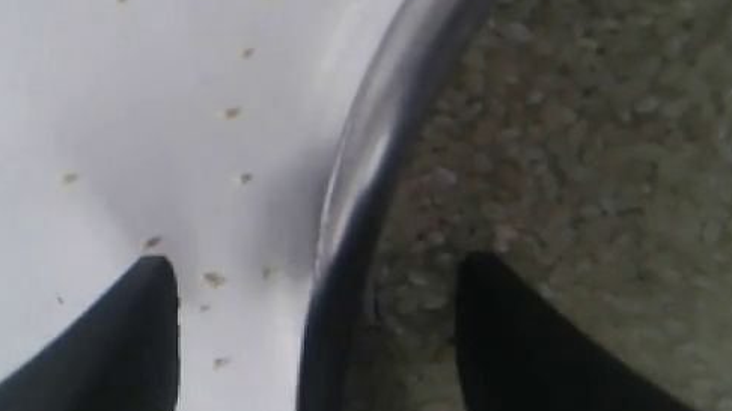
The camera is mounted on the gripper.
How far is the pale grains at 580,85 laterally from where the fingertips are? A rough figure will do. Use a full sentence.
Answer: Taken left-right from the claw, the pale grains at 580,85 is located 4 centimetres right.
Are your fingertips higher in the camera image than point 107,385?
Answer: Yes.
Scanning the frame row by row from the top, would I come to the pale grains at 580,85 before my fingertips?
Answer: Yes.
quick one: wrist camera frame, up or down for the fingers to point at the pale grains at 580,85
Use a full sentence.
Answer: In the camera picture, the vertical way to aim at the pale grains at 580,85 is up.
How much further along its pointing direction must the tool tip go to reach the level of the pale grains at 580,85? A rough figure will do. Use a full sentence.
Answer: Depth-wise, along the approach, the pale grains at 580,85 lies in front of the fingers by 1 centimetre.
